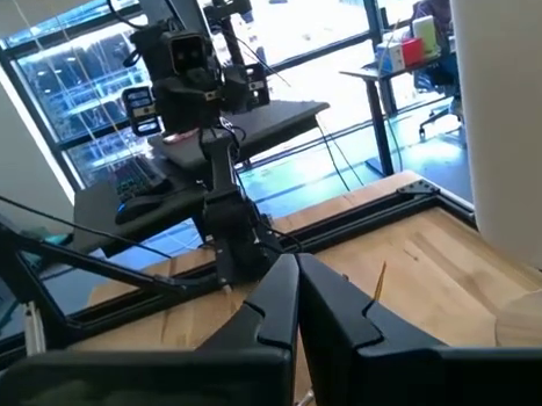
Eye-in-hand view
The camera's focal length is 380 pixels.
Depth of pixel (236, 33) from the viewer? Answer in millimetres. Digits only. 1298
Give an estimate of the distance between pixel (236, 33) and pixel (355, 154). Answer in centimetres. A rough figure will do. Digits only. 221
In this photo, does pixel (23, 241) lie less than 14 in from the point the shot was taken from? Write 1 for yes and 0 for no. 0
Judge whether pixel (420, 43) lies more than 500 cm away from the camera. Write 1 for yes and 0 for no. 0
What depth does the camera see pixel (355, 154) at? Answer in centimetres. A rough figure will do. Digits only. 333
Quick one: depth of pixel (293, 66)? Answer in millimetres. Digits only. 3440
